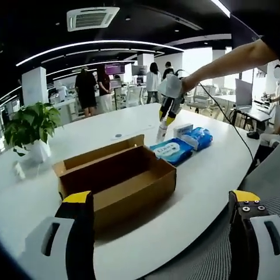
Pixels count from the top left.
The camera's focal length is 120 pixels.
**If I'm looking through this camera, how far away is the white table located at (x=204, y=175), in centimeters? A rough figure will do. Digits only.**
36

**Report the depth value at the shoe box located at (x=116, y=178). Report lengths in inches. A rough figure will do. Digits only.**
15

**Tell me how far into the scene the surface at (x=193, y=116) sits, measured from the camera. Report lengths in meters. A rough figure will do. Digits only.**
0.90

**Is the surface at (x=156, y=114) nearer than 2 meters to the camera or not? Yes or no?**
Yes.

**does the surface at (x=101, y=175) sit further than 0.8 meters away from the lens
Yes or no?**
No.

